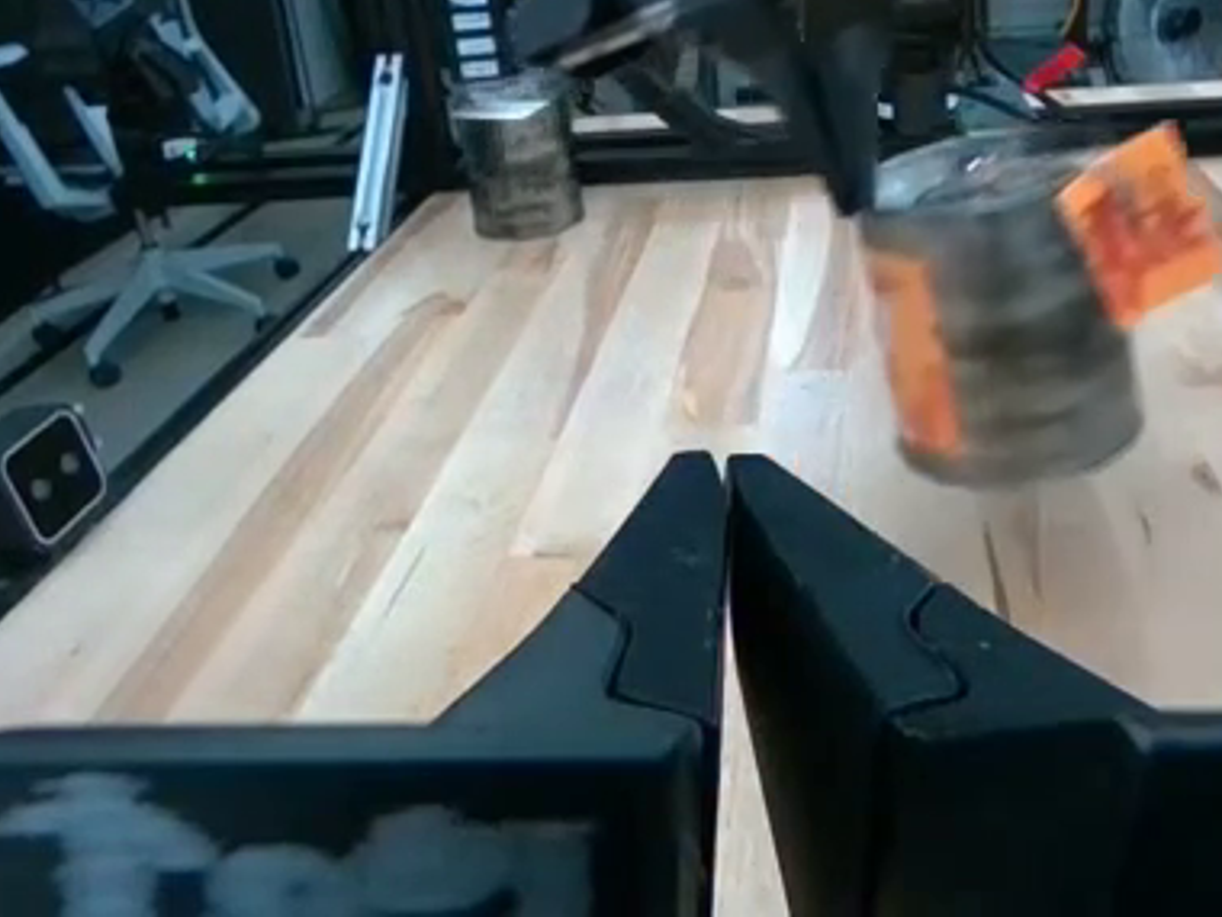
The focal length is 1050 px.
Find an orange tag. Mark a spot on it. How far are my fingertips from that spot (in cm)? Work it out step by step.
Where the fingertips would meet: pixel (741, 509), depth ≈ 10.9 cm
Orange tag: pixel (1136, 213), depth ≈ 29.1 cm
Ahead = object depth − fingertip depth = 29.1 − 10.9 = 18.2 cm
Right of the fingertips ≈ 12.8 cm
Down from the fingertips ≈ -5.1 cm
Distance = √(ahead² + right² + down²) = √(18.2² + 12.8² + (-5.1)²) = 22.8 cm
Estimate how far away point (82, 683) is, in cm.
35.8
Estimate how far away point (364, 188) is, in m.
0.730
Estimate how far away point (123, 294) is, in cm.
272.9
